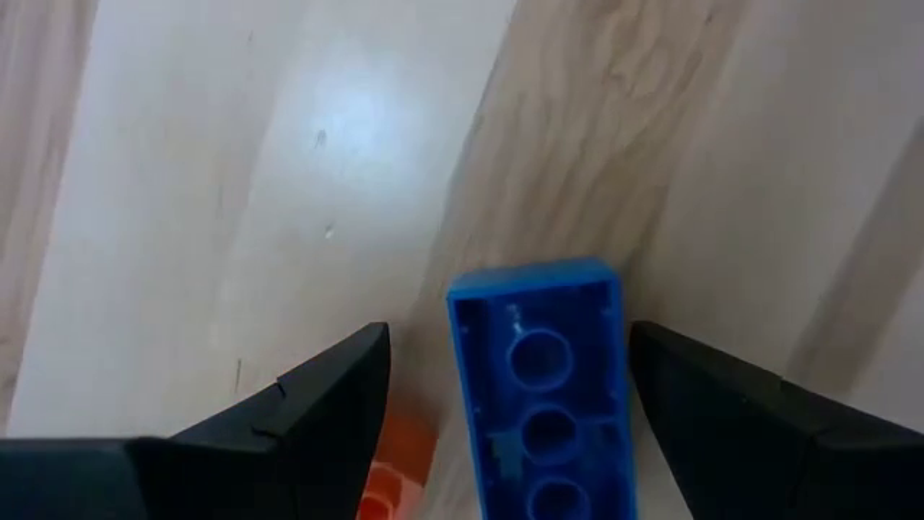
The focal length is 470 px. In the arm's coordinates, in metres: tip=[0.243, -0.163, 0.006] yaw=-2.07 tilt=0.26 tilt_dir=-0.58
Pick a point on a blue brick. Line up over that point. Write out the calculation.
Blue brick: pixel (542, 419)
Where the gripper would land: (509, 345)
Error right in the image ≈ 0.005 m
Error up in the image ≈ -0.011 m
Image right, in the arm's axes = (cos(yaw), sin(yaw)) = (cos(-2.07), sin(-2.07)) = (-0.479, -0.878)
Image up, in the arm's axes = (-sin(yaw), cos(yaw)) = (0.878, -0.479)
Move = error right × image right + error up × image up = 0.005 × (-0.479, -0.878) + (-0.011) × (0.878, -0.479) = (-0.012, 0.001) m
Goal = tip + move = (0.243, -0.163) + (-0.012, 0.001) = (0.231, -0.162) m
Length of the move = √((-0.012)² + 0.001²) = 0.012 m
Lined up before moving (within 0.02 m)? 0.012 < 0.02, so yes
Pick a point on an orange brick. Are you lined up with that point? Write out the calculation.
Orange brick: pixel (393, 484)
Where the gripper would land: (509, 345)
Error right in the image ≈ -0.027 m
Error up in the image ≈ -0.030 m
Image right, in the arm's axes = (cos(yaw), sin(yaw)) = (cos(-2.07), sin(-2.07)) = (-0.479, -0.878)
Image up, in the arm's axes = (-sin(yaw), cos(yaw)) = (0.878, -0.479)
Move = error right × image right + error up × image up = -0.027 × (-0.479, -0.878) + (-0.030) × (0.878, -0.479) = (-0.013, 0.038) m
Goal = tip + move = (0.243, -0.163) + (-0.013, 0.038) = (0.230, -0.125) m
Length of the move = √((-0.013)² + 0.038²) = 0.040 m
Lined up (within 0.02 m)? 0.040 ≥ 0.02, so no
